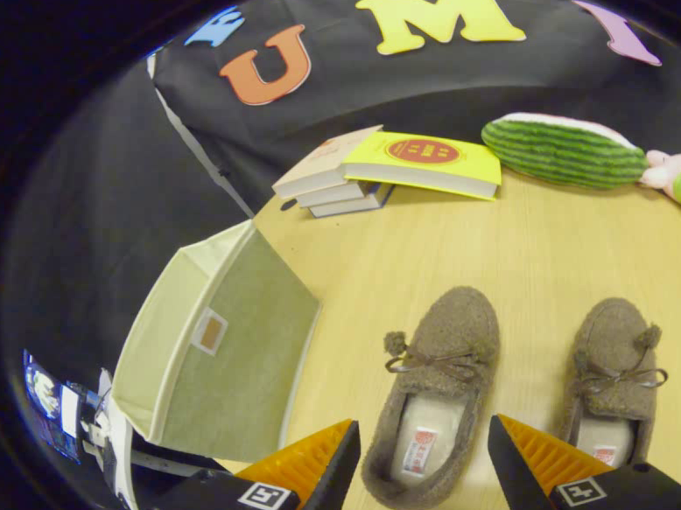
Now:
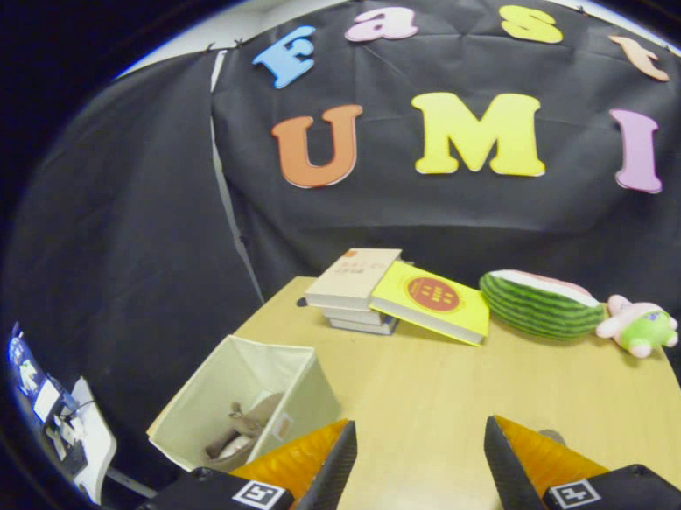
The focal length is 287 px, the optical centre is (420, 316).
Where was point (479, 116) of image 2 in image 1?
[432, 1]
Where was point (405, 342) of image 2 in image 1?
[399, 211]
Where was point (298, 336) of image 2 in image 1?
[277, 237]
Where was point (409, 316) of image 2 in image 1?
[395, 176]
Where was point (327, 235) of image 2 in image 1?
[301, 137]
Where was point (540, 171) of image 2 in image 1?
[520, 36]
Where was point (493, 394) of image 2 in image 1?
[523, 257]
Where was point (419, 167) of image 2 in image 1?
[382, 50]
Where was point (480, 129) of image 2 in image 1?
[438, 9]
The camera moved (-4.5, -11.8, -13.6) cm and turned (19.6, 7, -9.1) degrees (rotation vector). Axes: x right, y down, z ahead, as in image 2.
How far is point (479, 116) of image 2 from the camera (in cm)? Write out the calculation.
In image 1: (432, 1)
Lens distortion: too large to triangulate
Depth by eye ≈ 62.1 cm
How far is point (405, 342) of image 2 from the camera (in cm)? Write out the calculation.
In image 1: (399, 211)
Lens distortion: too large to triangulate
Depth by eye ≈ 68.1 cm
